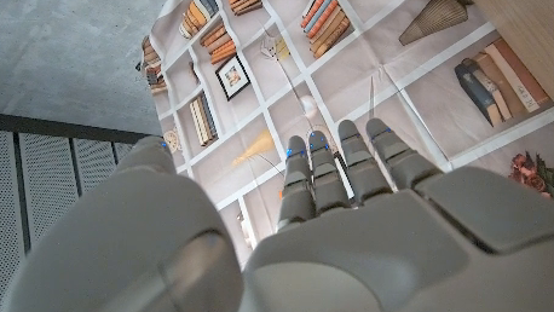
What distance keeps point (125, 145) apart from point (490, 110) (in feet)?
5.60

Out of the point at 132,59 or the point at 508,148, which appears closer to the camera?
the point at 508,148

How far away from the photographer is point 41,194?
120.6 centimetres

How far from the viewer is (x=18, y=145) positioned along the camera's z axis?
122.1 centimetres

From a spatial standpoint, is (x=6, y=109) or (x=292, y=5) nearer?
(x=292, y=5)

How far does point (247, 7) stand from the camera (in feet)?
2.58

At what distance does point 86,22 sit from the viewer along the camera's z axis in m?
1.03

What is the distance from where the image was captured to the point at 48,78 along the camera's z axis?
1172 millimetres

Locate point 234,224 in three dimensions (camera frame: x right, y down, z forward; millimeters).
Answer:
(-110, 164, 723)

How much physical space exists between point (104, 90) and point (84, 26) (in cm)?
34.9

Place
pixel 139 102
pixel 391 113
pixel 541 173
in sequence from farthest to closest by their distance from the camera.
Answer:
pixel 139 102 > pixel 391 113 > pixel 541 173

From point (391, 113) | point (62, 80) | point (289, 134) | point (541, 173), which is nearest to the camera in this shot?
point (541, 173)

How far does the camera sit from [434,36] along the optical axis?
0.50 meters

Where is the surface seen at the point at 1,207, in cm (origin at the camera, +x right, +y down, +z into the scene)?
(-102.5, 17.4, 109.1)

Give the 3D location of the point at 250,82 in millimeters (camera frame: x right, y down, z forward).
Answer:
(-69, -187, 745)

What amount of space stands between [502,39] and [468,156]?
198 millimetres

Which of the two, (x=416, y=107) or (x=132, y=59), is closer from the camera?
(x=416, y=107)

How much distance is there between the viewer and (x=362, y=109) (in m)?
0.56

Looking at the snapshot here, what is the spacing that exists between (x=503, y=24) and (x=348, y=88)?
281 millimetres

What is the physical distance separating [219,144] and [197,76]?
0.24 m

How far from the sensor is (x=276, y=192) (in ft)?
2.16

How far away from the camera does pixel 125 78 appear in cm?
131.7

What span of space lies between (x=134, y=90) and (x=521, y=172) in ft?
5.01
